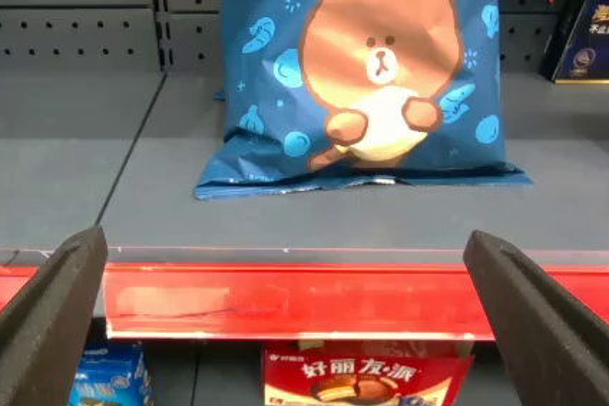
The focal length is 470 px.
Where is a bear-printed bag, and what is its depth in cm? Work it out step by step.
Position in the image: (361, 85)
Edges: (226, 99), (500, 85)
Apparent size = sqrt((500 - 226)^2 + (99 - 85)^2) = 274 px
Real size: about 15.8 cm
Depth = focal length * real size / apparent size = 470 * 15.8 / 274 = 27.1 cm
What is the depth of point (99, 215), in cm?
27.3
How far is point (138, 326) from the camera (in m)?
0.252
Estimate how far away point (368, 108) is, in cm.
26.6
